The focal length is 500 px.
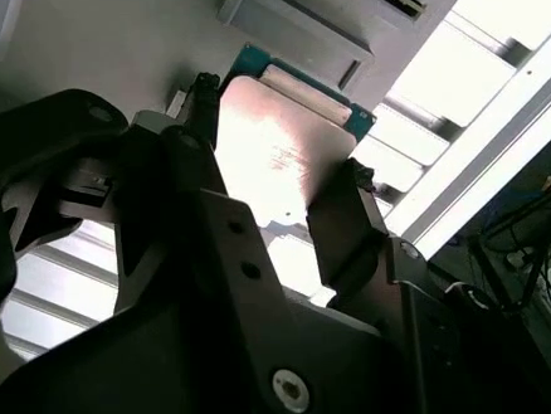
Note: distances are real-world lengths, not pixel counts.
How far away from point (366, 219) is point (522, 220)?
1220mm

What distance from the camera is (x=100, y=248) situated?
257mm

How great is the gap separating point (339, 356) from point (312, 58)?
0.131 meters

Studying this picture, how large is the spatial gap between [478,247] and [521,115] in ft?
3.371

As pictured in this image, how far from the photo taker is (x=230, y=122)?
139mm

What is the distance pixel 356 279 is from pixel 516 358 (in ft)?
0.128

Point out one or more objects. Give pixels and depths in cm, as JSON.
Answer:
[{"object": "cpu", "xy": [278, 150], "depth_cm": 14.5}]

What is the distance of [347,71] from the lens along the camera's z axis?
0.188 metres

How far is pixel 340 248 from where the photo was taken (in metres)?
0.138

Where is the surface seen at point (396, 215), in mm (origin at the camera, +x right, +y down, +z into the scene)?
(59, 4, 249)

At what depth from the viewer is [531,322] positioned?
1.012m

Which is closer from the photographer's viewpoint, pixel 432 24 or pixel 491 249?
pixel 432 24

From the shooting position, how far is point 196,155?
105 millimetres

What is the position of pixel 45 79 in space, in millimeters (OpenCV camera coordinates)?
(-94, -52, 194)

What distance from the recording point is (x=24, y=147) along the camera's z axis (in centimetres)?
8.4

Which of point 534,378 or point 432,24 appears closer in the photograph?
point 534,378

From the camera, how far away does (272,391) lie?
62 millimetres

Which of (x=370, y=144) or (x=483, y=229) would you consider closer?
(x=370, y=144)
